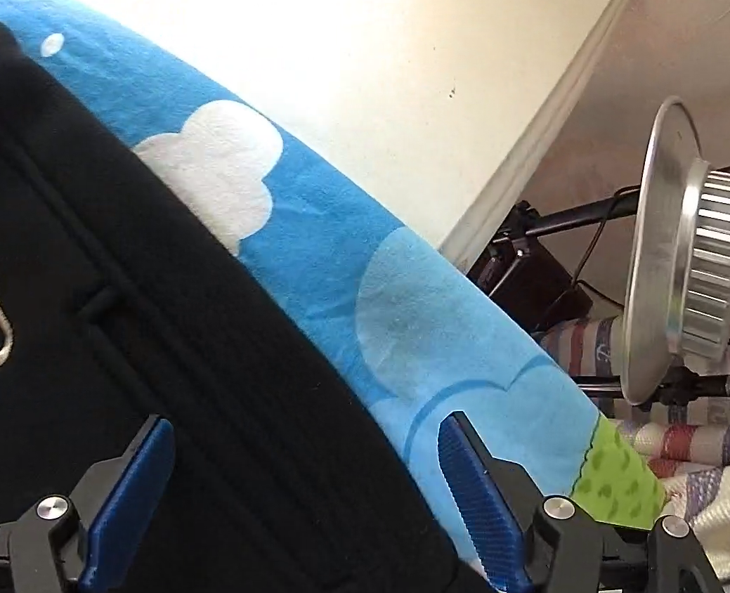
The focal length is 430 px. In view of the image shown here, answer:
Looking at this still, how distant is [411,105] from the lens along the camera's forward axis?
7.20 inches

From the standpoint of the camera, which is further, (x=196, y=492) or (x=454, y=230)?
(x=454, y=230)

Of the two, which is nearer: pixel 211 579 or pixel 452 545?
pixel 211 579

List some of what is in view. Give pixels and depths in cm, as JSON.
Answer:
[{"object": "white bedside table", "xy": [307, 7], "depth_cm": 18.2}, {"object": "waistband", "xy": [279, 478], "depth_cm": 11.2}]

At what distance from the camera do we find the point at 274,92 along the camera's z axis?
164mm

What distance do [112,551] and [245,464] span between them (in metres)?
0.050

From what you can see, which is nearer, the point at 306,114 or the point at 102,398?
the point at 102,398

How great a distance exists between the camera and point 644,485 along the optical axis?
154mm

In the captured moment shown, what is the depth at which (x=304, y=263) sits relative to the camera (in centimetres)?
13.1

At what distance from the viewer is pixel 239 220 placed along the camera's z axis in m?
0.129

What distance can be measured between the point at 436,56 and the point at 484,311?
0.441 feet

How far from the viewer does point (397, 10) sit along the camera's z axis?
19.4 centimetres

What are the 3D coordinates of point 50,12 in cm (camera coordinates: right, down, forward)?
(-13.0, -12.7, 12.0)

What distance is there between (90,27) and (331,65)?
108mm

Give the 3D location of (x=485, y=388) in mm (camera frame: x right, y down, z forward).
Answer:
(41, 30, 139)

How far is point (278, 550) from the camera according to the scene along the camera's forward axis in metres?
0.107

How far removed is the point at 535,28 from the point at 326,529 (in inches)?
10.87

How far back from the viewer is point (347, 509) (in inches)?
4.53
